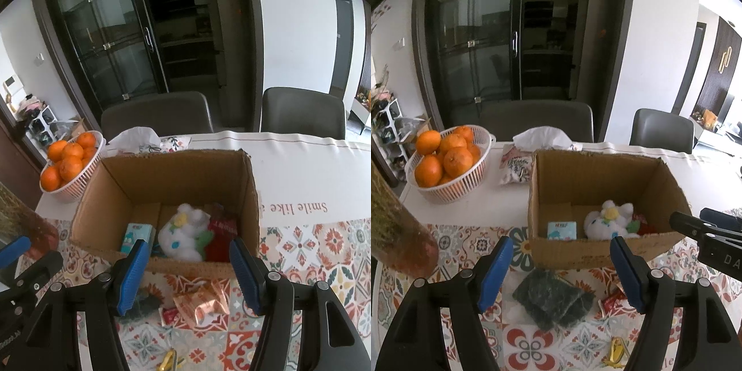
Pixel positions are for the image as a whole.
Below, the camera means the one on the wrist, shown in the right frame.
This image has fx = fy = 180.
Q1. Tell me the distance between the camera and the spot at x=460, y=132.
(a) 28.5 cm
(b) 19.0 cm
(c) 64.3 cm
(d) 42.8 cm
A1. d

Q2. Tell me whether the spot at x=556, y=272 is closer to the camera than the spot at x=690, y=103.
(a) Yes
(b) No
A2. a

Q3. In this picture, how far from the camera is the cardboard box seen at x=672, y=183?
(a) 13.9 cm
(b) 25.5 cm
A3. b

